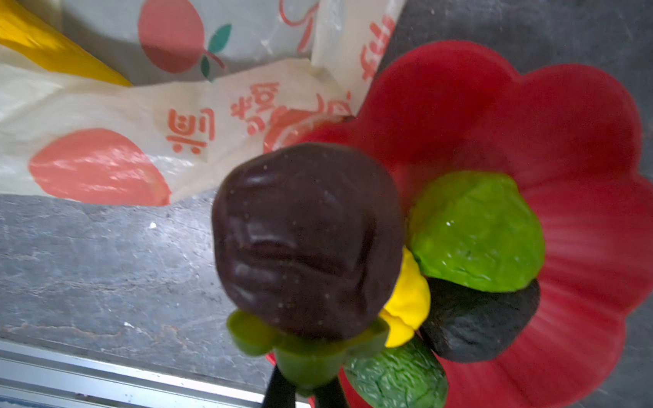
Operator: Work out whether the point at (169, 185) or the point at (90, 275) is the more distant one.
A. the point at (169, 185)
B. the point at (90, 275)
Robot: B.
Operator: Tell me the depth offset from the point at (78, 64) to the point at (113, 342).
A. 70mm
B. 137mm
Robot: A.
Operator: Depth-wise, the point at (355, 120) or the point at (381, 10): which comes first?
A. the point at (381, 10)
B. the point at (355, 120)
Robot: A.
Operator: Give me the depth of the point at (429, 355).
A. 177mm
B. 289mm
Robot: A.
